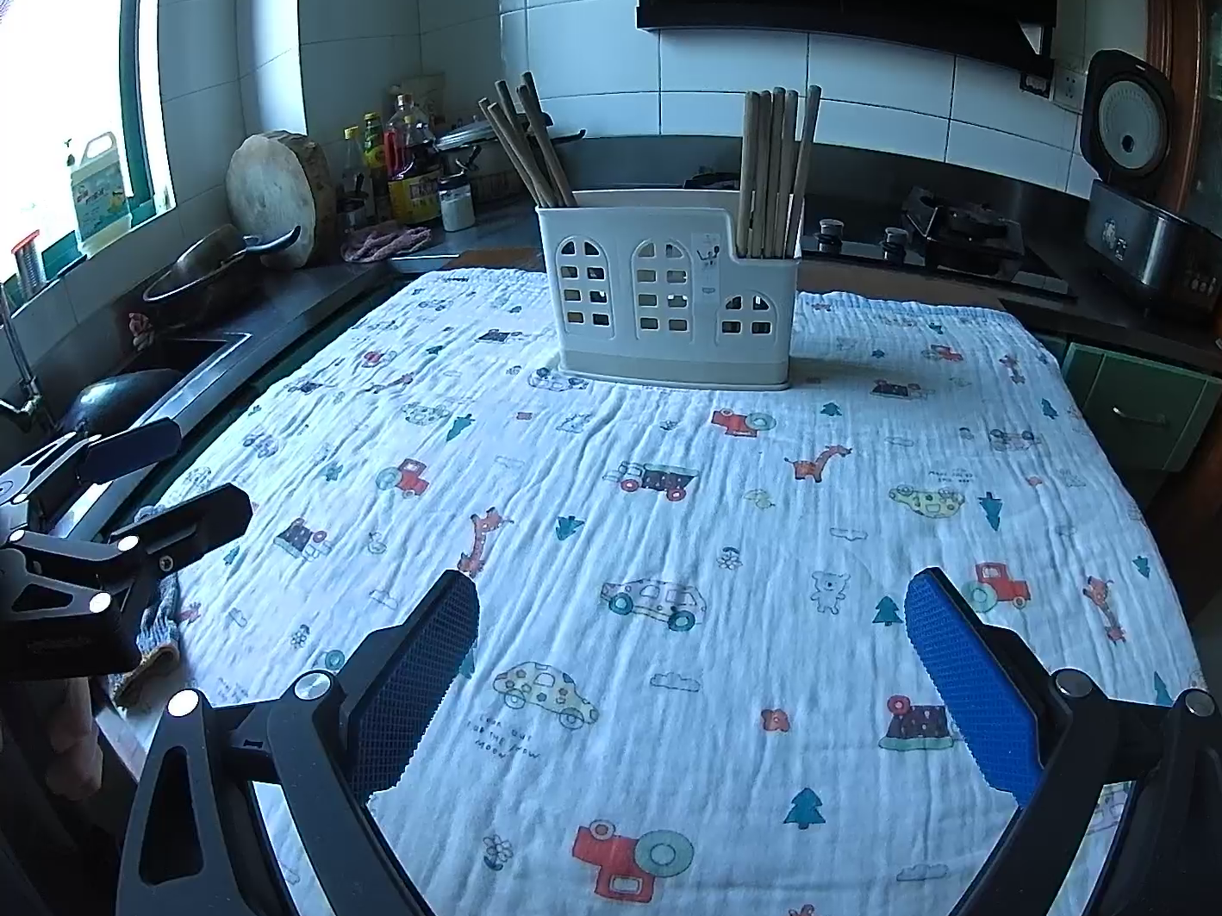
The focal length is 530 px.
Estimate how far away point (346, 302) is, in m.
0.738
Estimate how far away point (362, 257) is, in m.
0.796
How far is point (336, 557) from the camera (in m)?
0.269
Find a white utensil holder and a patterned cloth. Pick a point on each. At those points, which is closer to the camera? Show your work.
White utensil holder: pixel (653, 296), depth ≈ 38.1 cm
Patterned cloth: pixel (691, 739), depth ≈ 19.7 cm
Depths: 19.7 < 38.1
Closer to the camera: patterned cloth
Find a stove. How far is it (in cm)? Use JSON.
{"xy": [936, 234], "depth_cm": 81.8}
